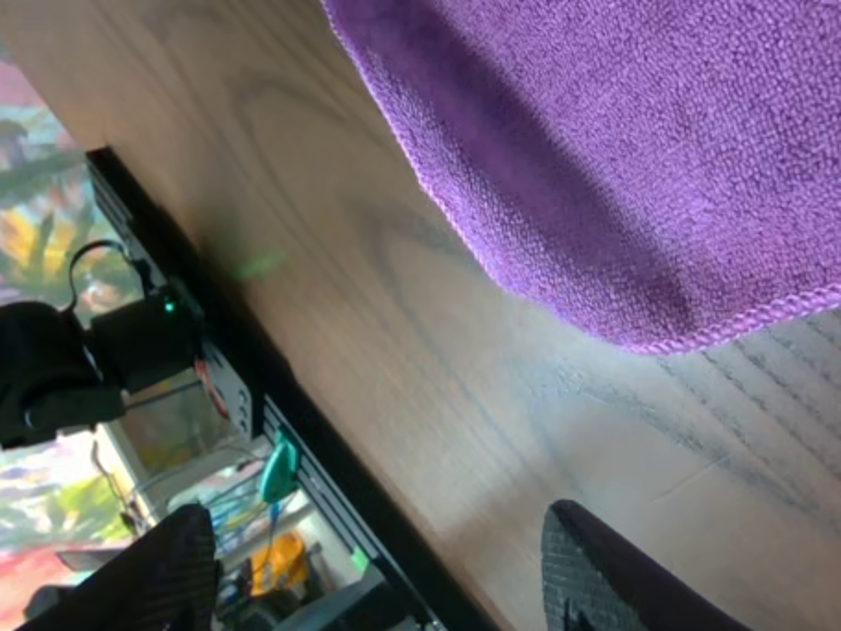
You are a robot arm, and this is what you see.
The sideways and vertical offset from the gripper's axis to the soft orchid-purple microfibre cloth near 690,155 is 0.073 m right and 0.051 m up.
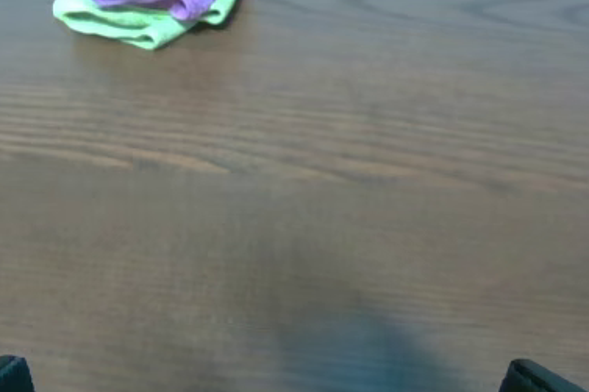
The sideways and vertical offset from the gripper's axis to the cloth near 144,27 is 0.098 m left and 0.020 m up.
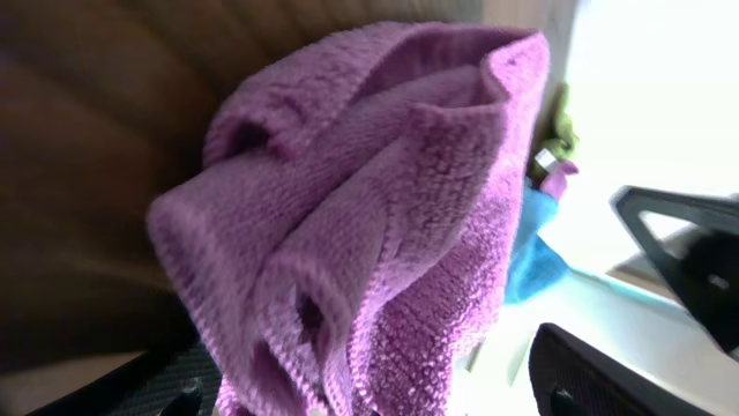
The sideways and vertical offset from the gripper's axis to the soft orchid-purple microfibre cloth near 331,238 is 0.006 m left and 0.038 m up.
